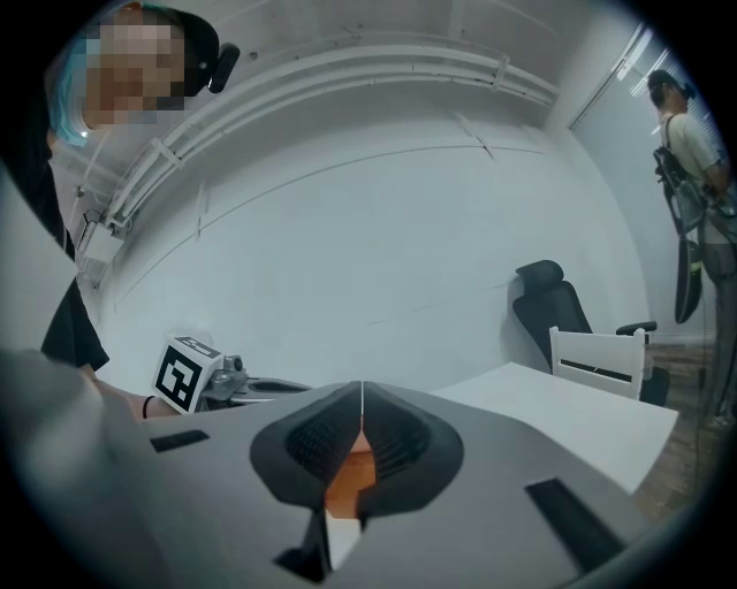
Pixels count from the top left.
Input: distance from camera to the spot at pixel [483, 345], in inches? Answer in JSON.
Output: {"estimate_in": 32.0}
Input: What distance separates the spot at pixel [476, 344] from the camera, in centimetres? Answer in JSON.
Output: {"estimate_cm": 81.7}
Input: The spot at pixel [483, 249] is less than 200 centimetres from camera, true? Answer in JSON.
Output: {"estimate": true}
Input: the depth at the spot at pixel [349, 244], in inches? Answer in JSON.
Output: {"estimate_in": 37.5}
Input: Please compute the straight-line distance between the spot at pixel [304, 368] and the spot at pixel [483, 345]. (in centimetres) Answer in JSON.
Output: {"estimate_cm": 97.4}
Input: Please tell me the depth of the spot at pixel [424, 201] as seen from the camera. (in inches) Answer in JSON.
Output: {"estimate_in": 37.7}
